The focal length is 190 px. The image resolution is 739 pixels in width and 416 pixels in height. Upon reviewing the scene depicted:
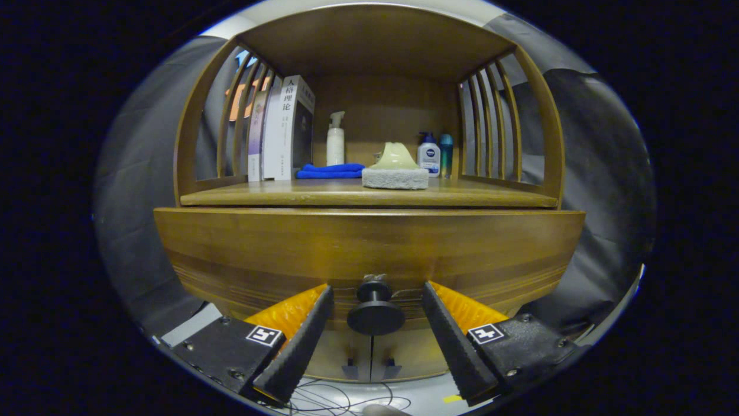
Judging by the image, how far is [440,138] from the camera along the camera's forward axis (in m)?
0.495

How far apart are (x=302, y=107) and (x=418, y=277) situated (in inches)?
17.71

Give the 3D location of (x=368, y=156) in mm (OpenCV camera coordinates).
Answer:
(-3, -164, 523)

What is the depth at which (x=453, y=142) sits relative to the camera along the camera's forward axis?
1.667 feet

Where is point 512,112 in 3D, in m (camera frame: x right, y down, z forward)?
(0.269, -0.216, 0.248)

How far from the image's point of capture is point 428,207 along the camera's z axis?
0.521 feet

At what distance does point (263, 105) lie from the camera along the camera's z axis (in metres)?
0.318

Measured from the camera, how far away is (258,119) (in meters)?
0.325

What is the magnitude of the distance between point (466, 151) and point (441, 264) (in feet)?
1.535

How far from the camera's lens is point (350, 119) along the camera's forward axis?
1.624 feet

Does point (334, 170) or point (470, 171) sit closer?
point (334, 170)

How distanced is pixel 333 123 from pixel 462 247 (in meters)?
0.470

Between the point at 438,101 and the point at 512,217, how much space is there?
0.519 meters

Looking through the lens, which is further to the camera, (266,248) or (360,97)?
(360,97)

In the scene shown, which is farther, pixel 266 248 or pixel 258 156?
pixel 258 156

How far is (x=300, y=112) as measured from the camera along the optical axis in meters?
0.362

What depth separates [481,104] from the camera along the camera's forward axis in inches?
14.10

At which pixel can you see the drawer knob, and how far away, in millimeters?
(375,310), 112 millimeters
